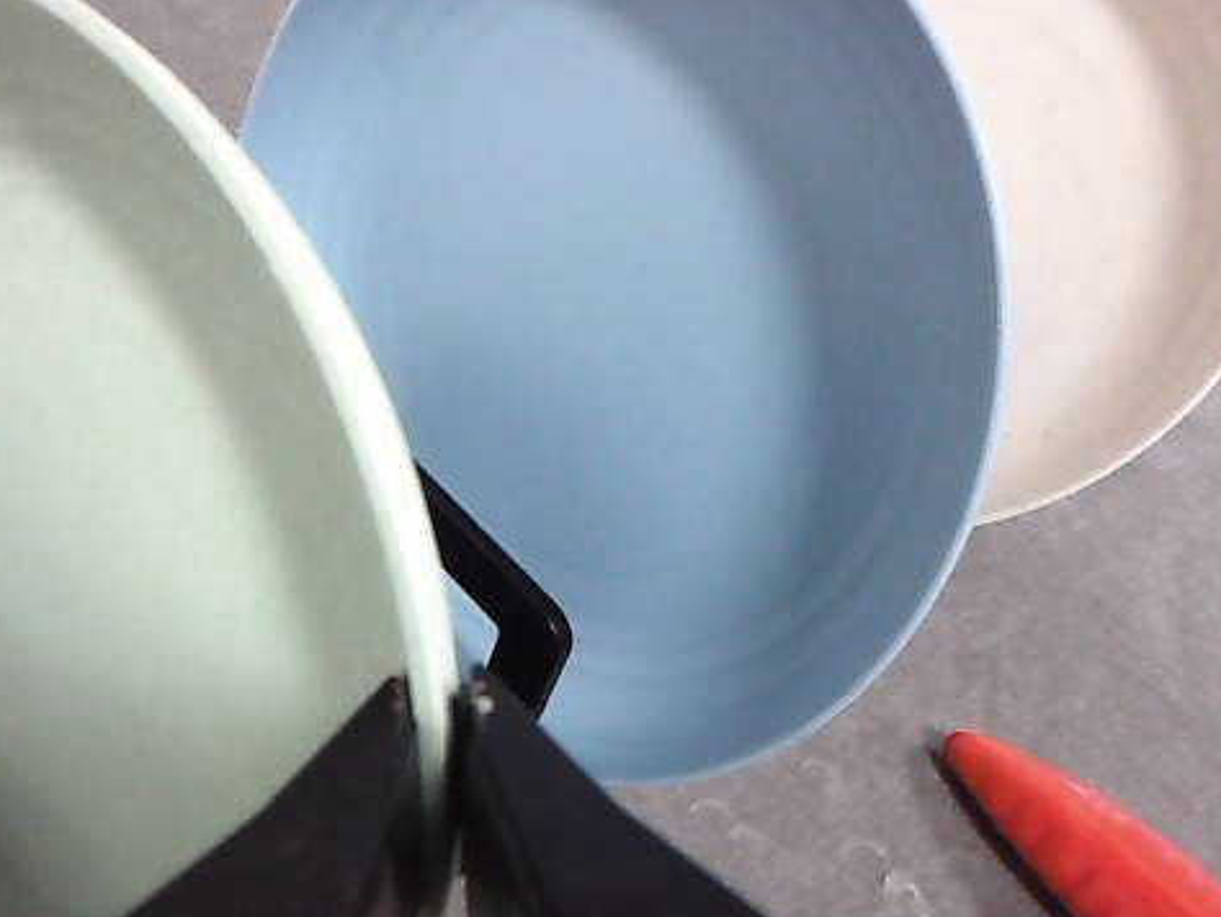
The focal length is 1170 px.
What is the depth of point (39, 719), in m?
0.18
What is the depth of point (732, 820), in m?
0.31
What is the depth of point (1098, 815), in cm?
30.1
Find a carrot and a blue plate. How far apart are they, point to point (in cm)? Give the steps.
Carrot: pixel (1126, 882), depth ≈ 28.9 cm
Blue plate: pixel (611, 122), depth ≈ 26.9 cm
Offset in the image plane ≈ 22.3 cm
Depth offset = 28.9 - 26.9 = 2.0 cm
Straight-line distance = sqrt(offset in the image plane^2 + depth offset^2) = sqrt(22.3^2 + 2.0^2) = 22.4 cm
